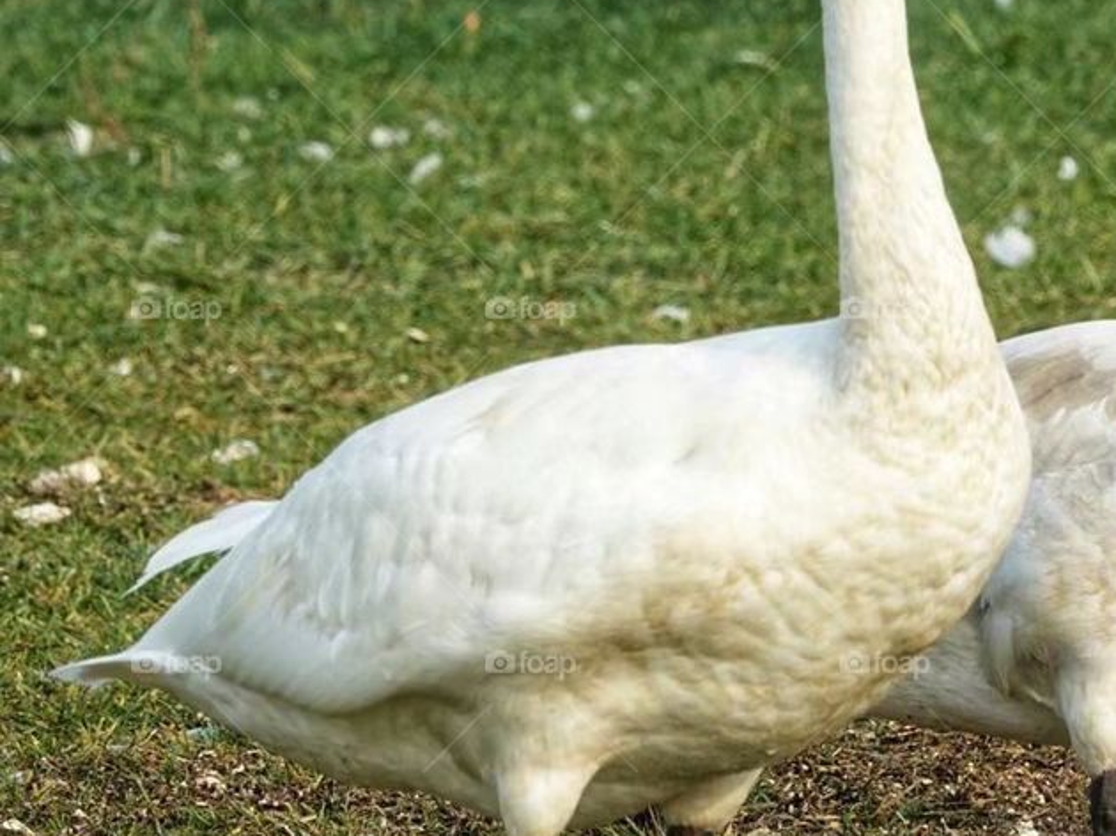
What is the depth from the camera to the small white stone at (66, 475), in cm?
1302.3
